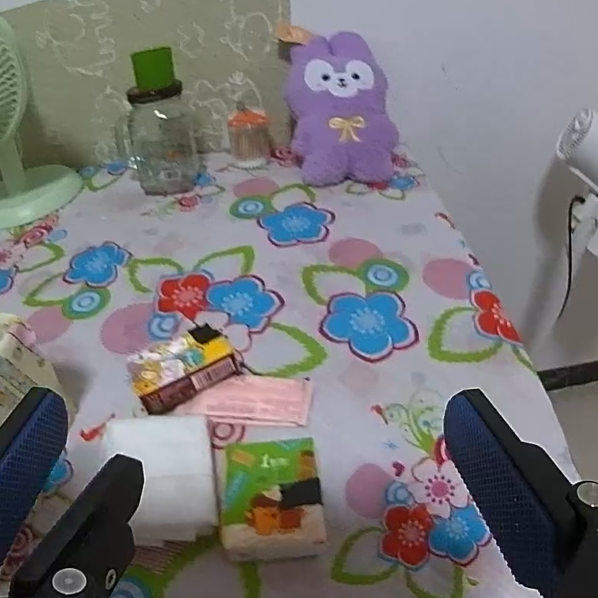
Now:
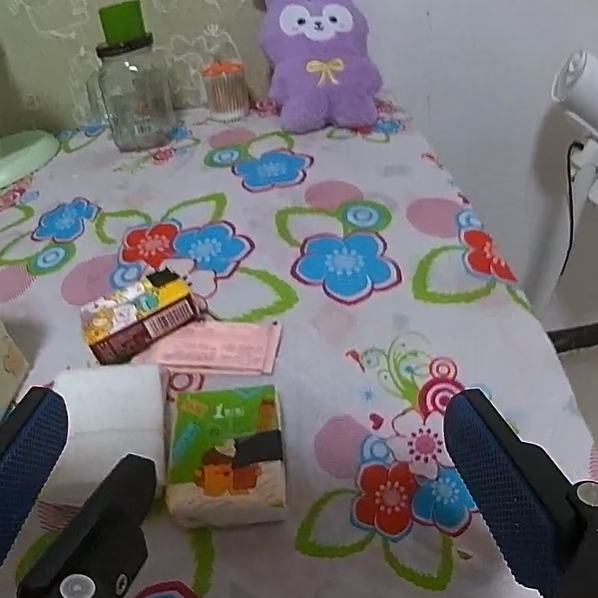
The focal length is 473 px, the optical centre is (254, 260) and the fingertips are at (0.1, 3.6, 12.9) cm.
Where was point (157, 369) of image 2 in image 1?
[203, 420]
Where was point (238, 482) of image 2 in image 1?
[285, 522]
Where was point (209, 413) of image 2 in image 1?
[256, 462]
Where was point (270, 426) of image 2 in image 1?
[310, 474]
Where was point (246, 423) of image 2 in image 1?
[290, 472]
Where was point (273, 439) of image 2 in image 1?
[313, 486]
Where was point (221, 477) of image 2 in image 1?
[269, 518]
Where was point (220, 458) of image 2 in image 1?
[267, 502]
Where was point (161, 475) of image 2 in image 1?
[212, 516]
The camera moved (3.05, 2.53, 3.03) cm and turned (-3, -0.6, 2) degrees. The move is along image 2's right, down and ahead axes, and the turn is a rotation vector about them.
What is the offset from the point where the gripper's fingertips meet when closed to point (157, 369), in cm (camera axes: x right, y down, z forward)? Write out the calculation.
Match in image 1: (203, 420)
Lens distortion: small
Corrected for the turn = (203, 420) rotated by (3, 0.6, -2) degrees = (214, 394)
Parallax in x = 214 - 157 = 57 px
Pixels from centre = 214 - 254 = -40 px
Depth = (focal length * move right - pixels from centre * move ahead) / parallax = (473 * 3.05 - (-40) * 3.03) / 57 = (1442.65 - (-121.2)) / 57 = 1563.85 / 57 = 27.4 cm
Right of the camera ≈ -5.8 cm
Down from the camera ≈ 6.5 cm
Offset = (right, down, depth) - fingertips = (-5.8, 6.5, 27.4) - (0.1, 3.6, 12.9) = (-5.9, 2.9, 14.5) cm
Between the fingers? no
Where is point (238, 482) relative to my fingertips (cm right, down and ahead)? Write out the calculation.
Match in image 1: (285, 522)
Lens distortion: too large to triangulate
Estimated depth ≈ 19.9 cm
Right of the camera ≈ -0.7 cm
Down from the camera ≈ 10.1 cm
Offset = (right, down, depth) - fingertips = (-0.7, 10.1, 19.9) - (0.1, 3.6, 12.9) = (-0.8, 6.5, 7.0) cm
Between the fingers? no
